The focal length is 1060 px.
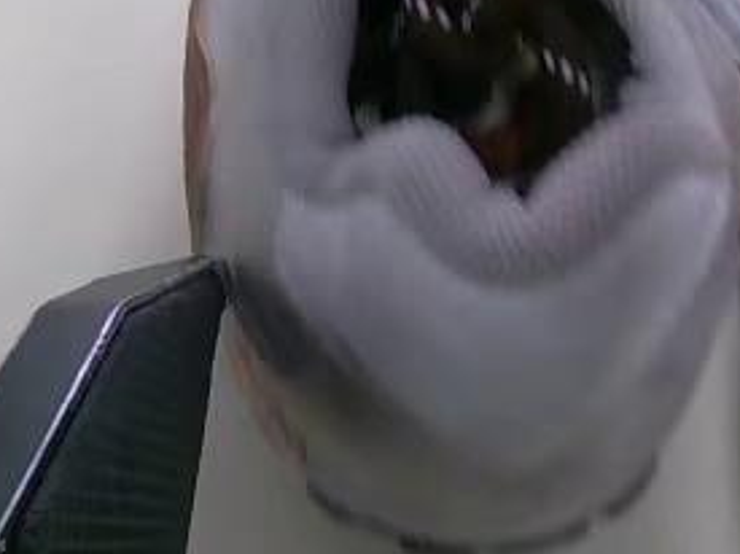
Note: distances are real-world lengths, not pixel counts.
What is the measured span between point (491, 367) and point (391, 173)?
17 millimetres

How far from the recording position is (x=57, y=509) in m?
0.07

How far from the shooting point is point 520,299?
3.18 inches

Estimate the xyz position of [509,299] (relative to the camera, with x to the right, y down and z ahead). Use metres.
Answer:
(0.011, 0.002, 0.081)

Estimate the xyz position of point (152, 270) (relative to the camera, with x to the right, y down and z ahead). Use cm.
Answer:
(-1.9, -0.1, 9.3)

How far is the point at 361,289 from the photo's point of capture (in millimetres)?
84

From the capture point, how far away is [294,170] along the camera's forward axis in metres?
0.09

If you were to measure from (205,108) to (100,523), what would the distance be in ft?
0.14

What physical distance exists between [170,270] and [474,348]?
2.8cm

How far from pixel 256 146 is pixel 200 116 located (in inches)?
0.47

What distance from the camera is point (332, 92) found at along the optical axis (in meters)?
0.09

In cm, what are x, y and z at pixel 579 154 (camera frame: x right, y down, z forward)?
(1.7, -1.0, 8.2)

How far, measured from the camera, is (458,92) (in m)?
0.09

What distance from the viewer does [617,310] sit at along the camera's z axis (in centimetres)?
8.0

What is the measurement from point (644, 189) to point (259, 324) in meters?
0.04

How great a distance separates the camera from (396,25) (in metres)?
0.09

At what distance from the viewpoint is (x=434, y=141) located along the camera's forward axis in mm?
85
